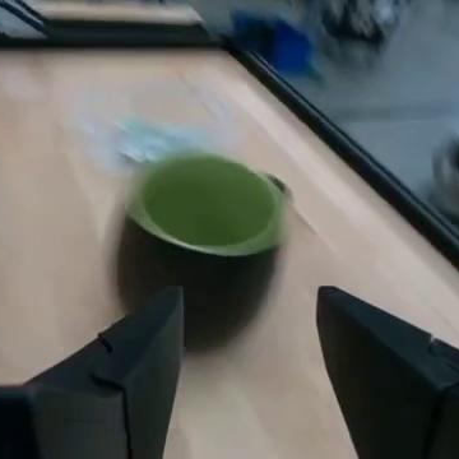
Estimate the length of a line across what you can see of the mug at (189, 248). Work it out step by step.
Physical size ≈ 8.1 cm
Endpoints: (121, 232), (275, 270)
Size in the image = √((275 - 121)² + (270 - 232)²) = 159 px
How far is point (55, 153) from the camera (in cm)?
38.7
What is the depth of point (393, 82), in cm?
295.4
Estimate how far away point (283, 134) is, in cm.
50.0
